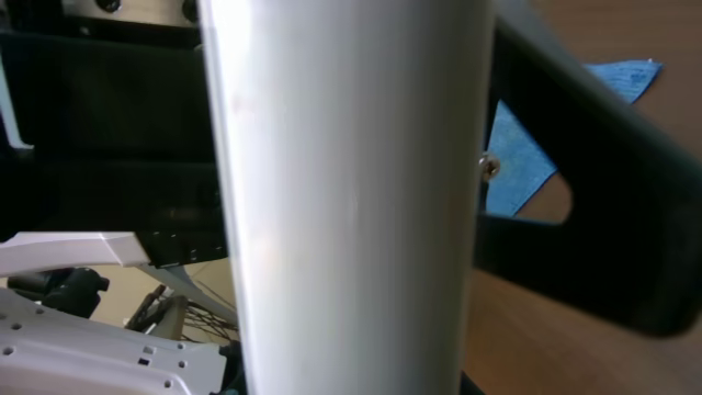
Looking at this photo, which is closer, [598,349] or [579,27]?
[598,349]

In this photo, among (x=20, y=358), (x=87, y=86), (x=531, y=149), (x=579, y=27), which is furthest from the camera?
(x=579, y=27)

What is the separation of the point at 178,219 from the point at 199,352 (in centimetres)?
27.2

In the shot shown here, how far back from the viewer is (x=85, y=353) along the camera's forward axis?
28.1 cm

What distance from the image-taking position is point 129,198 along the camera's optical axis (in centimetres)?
9.7

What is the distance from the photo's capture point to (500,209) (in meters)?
0.450

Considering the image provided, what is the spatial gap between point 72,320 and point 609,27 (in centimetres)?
73.2

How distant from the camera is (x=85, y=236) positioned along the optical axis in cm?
21.8

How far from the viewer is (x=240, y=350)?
1.130 ft

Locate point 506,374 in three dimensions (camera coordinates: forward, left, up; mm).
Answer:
(333, -146, -162)

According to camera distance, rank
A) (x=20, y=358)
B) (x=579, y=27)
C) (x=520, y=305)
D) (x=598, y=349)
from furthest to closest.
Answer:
(x=579, y=27), (x=520, y=305), (x=598, y=349), (x=20, y=358)

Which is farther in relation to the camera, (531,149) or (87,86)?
(531,149)

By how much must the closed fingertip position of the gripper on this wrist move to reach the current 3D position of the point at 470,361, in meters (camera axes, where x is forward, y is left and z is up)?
(0.265, -0.123, -0.133)

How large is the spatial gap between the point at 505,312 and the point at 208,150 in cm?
36.0

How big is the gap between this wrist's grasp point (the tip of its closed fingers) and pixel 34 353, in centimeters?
29.9

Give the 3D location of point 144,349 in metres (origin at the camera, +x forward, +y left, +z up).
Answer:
(0.306, 0.176, -0.128)

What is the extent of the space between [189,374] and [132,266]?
0.137 meters

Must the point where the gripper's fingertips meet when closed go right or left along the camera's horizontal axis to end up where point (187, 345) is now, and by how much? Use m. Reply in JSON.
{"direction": "left", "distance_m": 0.149}

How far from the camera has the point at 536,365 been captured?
320 mm

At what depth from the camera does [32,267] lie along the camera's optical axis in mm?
231

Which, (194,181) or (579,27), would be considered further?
(579,27)

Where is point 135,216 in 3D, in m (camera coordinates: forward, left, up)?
(0.100, 0.060, -0.004)

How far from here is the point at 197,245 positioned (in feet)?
0.684

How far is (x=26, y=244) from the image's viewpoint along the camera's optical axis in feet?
0.720

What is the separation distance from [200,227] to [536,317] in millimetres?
344

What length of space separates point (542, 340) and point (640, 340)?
0.073m

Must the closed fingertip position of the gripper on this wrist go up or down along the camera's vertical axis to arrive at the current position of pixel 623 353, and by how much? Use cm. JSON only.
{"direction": "down", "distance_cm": 9.1}
